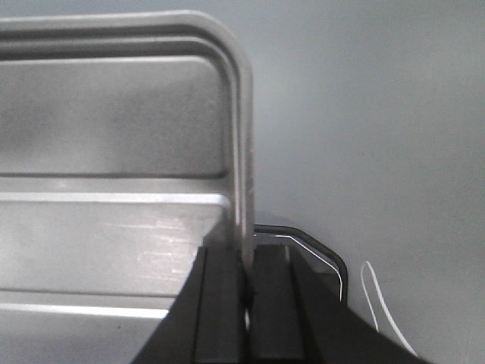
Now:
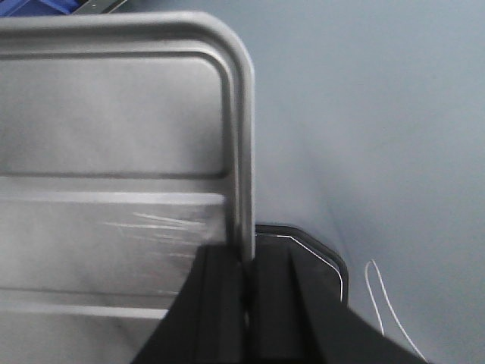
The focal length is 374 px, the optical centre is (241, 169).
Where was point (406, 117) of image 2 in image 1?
[406, 117]
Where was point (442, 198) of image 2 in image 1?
[442, 198]
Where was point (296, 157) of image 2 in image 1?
[296, 157]
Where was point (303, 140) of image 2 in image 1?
[303, 140]
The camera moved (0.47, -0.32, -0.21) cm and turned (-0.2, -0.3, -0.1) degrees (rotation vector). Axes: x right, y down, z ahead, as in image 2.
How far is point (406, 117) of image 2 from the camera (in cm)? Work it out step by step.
Match in image 1: (406, 117)
Lens distortion: small
Corrected for the turn = (406, 117) rotated by (0.2, 0.3, 0.1) degrees = (409, 116)
Disparity in x = 409 - 406 = 3 px, too small to triangulate
Depth ≈ 89.6 cm
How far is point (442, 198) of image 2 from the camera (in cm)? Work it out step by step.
Match in image 1: (442, 198)
Lens distortion: small
Corrected for the turn = (442, 198) rotated by (0.2, 0.3, 0.1) degrees = (444, 197)
Disparity in x = 444 - 442 = 2 px, too small to triangulate
Depth ≈ 91.5 cm
